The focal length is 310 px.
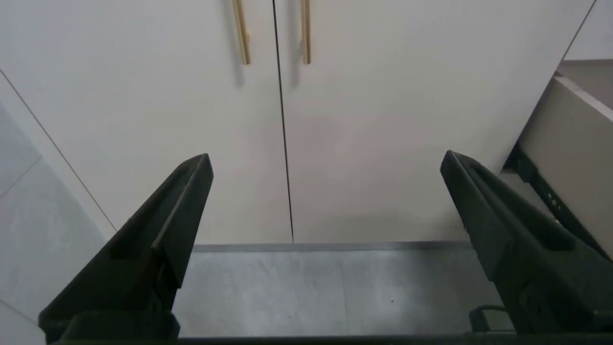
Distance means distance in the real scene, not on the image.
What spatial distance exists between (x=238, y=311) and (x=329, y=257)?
26.1 centimetres

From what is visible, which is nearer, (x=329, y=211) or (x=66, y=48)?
(x=66, y=48)

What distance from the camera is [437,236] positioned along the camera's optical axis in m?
0.717

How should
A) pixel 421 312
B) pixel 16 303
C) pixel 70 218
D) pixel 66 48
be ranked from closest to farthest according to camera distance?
pixel 66 48 < pixel 16 303 < pixel 70 218 < pixel 421 312

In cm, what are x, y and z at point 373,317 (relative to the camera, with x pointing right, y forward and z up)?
(15.7, 70.2, -32.4)

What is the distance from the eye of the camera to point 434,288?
74.7 centimetres

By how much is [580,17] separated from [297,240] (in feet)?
1.972

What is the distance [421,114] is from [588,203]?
27.4 cm

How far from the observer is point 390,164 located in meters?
0.559

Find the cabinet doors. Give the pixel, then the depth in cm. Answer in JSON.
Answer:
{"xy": [384, 114], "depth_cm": 48.7}

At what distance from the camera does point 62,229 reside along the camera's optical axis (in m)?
0.582

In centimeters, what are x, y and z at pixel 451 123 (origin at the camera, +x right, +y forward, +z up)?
(23.9, 50.1, 8.5)

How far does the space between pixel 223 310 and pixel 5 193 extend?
466 millimetres

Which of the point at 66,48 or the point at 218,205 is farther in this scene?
the point at 218,205

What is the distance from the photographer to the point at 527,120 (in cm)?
50.0

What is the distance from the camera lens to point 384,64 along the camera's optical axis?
0.431 metres

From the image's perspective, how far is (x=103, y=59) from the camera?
0.420 meters

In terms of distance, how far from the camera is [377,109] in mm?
480
